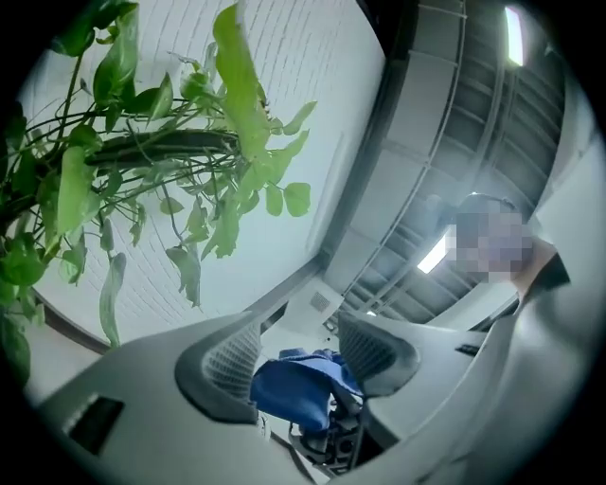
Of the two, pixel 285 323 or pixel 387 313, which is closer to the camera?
pixel 387 313

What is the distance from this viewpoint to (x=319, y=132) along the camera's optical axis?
43.78 inches

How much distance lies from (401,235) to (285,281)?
2089 millimetres

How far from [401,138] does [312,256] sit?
2437 millimetres

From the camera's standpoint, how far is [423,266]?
1676 mm

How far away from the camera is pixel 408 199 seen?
4.968 ft

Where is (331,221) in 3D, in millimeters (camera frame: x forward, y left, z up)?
(2662, -584, 362)

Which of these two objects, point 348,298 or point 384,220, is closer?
point 384,220

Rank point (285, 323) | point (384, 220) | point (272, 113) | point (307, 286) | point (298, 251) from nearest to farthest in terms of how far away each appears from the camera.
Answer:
1. point (272, 113)
2. point (384, 220)
3. point (298, 251)
4. point (307, 286)
5. point (285, 323)

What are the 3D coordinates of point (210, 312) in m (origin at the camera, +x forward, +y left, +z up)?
(1.313, 0.984, -0.786)

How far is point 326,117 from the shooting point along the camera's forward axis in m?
1.055

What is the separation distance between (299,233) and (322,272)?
1.497 meters

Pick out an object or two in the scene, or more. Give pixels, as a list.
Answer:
- leaves (74, 189)

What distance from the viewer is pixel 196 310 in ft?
3.708

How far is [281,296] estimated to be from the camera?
87.32 inches

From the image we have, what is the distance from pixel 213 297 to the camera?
1.248m

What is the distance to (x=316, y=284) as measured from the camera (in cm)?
294.1

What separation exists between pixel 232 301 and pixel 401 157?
8.756 feet
